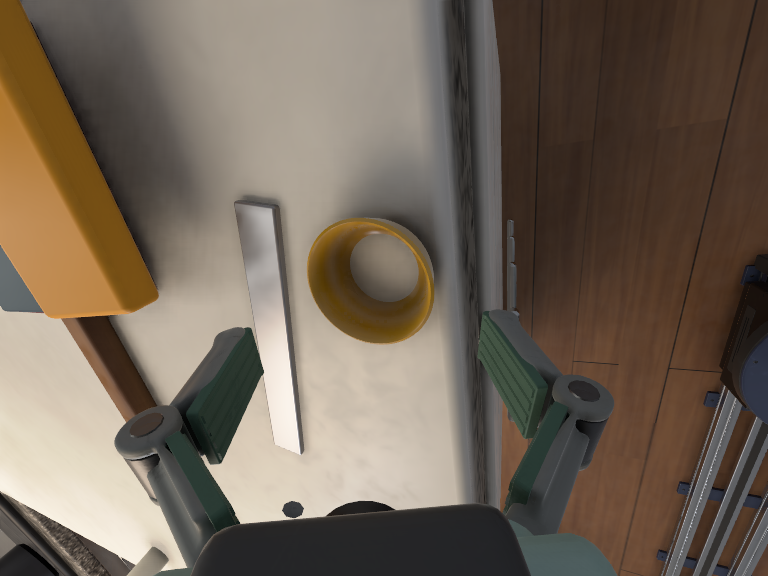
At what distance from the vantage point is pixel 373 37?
5.05 inches

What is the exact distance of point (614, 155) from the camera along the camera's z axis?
85.9cm

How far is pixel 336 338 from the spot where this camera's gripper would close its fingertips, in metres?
0.08

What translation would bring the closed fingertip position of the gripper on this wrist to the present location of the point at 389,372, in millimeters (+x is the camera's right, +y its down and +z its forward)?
(10, 33, 68)

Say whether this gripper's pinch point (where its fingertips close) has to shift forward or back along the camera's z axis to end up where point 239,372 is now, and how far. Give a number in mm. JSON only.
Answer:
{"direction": "back", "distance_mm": 21}

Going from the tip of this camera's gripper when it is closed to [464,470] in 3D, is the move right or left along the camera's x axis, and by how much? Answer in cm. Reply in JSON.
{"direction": "right", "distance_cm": 6.4}

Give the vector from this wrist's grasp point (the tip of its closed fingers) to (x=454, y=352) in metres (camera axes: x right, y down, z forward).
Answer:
(0.048, 0.015, 0.048)

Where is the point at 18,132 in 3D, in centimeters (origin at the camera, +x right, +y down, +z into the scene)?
(-16.7, -7.1, 14.0)

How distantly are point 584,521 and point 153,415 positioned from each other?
6.559 feet

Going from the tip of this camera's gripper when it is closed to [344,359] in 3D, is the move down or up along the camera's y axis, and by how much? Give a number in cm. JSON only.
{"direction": "down", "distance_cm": 2.6}

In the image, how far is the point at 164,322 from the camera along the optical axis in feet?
0.88

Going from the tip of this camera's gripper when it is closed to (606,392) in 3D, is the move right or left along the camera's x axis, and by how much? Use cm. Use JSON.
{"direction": "right", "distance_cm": 6.9}

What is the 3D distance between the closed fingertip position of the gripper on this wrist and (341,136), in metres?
0.10

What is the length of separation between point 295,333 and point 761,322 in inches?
45.63

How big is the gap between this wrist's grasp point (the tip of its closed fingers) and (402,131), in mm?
96

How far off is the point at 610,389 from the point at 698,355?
10.99 inches

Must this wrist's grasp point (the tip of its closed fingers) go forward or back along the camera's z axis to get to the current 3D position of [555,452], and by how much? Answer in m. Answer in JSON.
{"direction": "back", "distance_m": 0.062}

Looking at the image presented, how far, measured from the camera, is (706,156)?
0.80 m

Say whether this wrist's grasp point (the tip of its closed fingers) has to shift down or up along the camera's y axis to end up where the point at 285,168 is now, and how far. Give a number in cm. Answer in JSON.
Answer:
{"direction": "up", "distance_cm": 8.9}

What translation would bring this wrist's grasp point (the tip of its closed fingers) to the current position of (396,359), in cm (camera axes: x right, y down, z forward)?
(1.4, 2.2, 6.1)
